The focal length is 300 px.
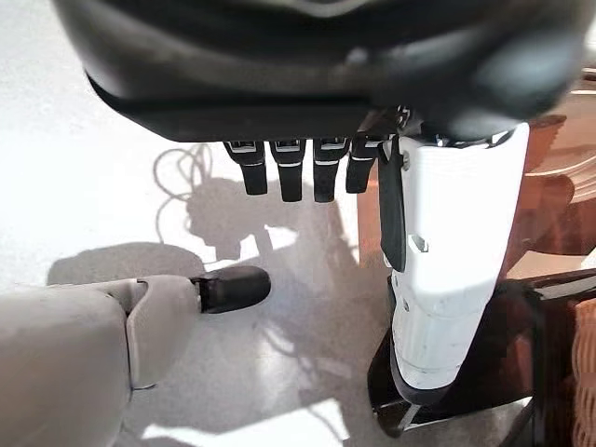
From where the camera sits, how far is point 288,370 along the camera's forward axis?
45.8 centimetres

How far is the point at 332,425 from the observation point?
46.0 centimetres

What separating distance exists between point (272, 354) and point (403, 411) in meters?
0.196

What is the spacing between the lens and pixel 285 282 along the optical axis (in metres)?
0.480

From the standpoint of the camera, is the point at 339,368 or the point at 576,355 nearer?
the point at 576,355

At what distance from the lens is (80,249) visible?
0.414 meters

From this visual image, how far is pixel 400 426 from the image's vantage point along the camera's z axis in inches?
15.58

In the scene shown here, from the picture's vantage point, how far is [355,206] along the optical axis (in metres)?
0.543

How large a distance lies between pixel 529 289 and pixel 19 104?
64.5 centimetres

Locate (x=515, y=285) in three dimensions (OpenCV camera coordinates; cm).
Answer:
(16.7, 5.3, 24.0)

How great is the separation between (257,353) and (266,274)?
0.384ft

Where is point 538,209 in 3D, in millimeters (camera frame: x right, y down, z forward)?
(401, -17, 517)

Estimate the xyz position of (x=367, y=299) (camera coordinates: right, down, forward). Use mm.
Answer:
(105, 136, 513)

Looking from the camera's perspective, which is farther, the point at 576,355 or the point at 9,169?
the point at 9,169

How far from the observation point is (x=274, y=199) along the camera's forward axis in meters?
0.499

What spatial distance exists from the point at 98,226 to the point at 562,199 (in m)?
0.736

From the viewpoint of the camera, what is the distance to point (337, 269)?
50.8 cm

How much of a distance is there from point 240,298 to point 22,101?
41.6cm

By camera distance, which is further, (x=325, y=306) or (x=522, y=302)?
(x=325, y=306)

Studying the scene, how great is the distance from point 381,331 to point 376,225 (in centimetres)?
18.3

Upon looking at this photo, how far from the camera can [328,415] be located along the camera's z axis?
0.461 m
